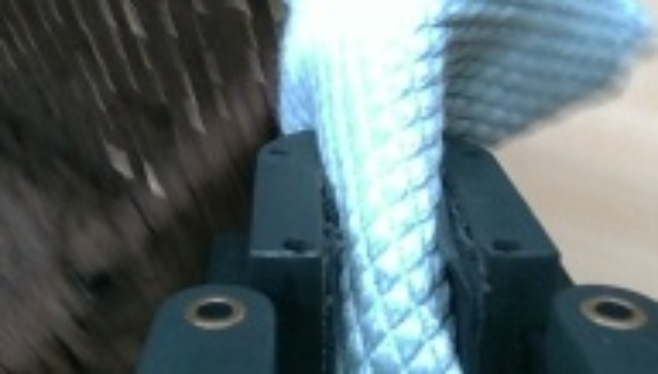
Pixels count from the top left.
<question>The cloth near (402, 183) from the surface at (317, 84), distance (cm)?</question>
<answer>1.8cm</answer>
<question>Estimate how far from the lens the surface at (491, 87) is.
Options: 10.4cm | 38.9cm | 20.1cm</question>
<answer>10.4cm</answer>
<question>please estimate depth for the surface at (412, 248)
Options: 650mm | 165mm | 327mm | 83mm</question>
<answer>83mm</answer>
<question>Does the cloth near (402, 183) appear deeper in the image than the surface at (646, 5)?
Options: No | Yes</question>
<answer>No</answer>
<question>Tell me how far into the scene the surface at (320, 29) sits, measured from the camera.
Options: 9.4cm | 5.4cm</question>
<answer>9.4cm</answer>
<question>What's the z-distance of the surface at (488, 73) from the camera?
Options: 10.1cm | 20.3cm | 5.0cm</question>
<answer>10.1cm</answer>
